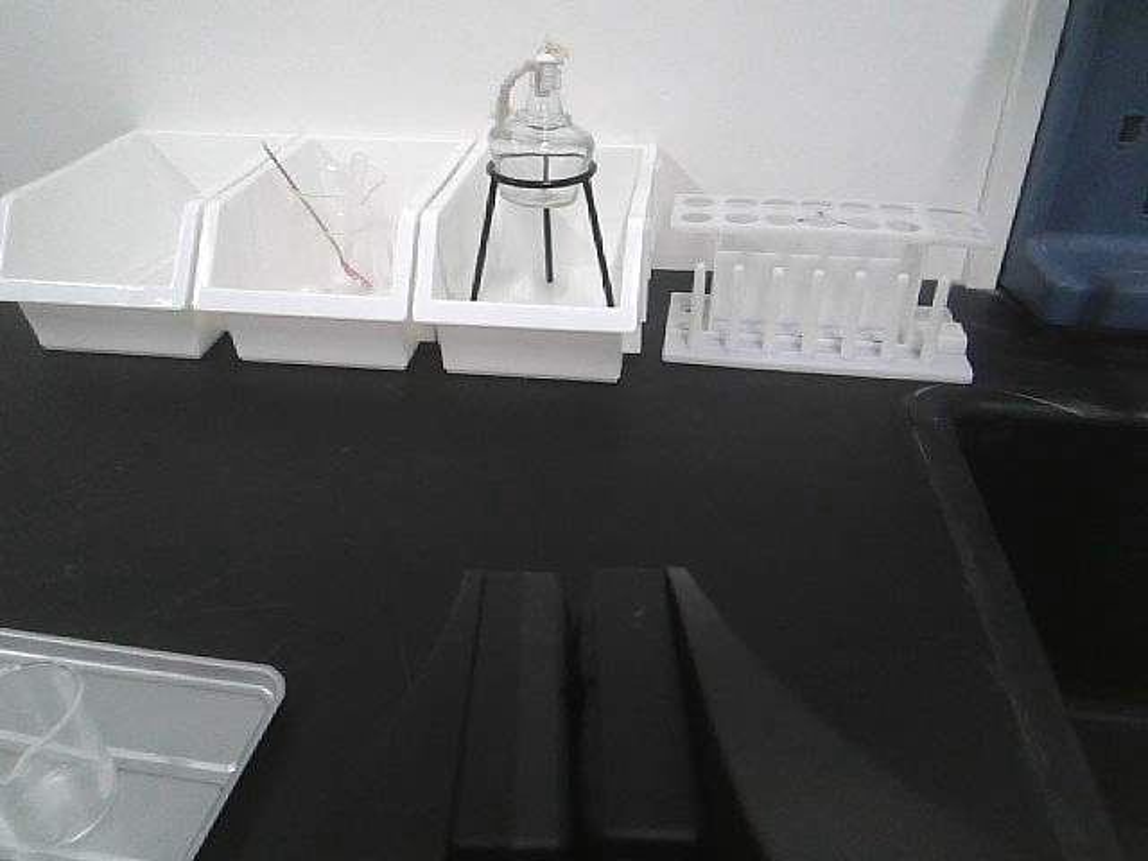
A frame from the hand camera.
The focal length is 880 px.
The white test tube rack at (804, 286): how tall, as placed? 9.5 centimeters.
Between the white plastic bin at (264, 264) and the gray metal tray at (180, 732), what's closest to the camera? The gray metal tray.
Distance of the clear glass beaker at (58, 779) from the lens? 36.3 centimeters.
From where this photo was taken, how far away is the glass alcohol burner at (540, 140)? 62.7 centimeters.
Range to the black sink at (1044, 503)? 61.4 centimeters.
